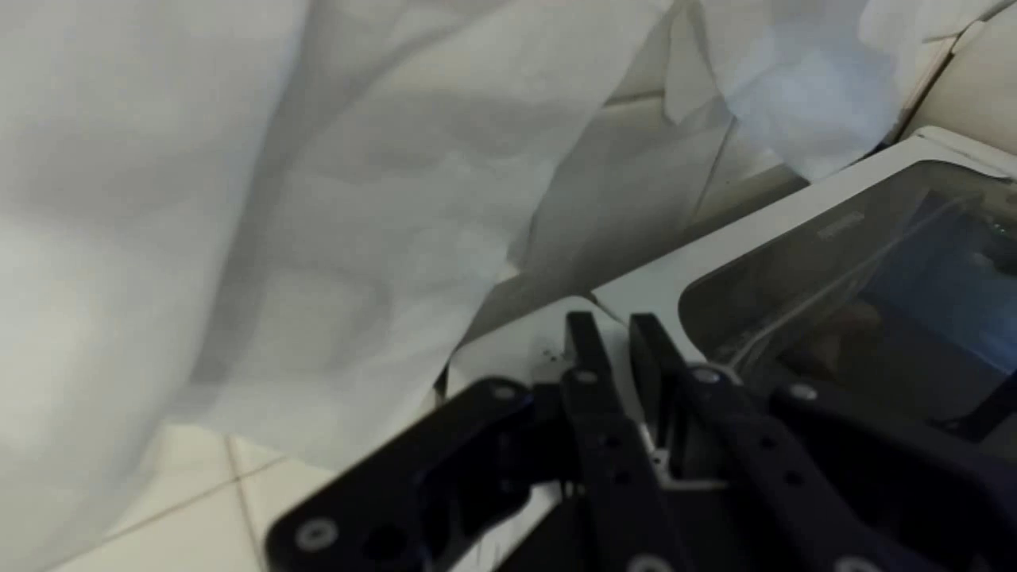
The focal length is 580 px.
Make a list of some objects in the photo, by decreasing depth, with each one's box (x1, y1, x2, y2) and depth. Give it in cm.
white paper sheet: [666, 0, 925, 180]; 18.7 cm
white paper sheet: [0, 0, 670, 572]; 13.7 cm

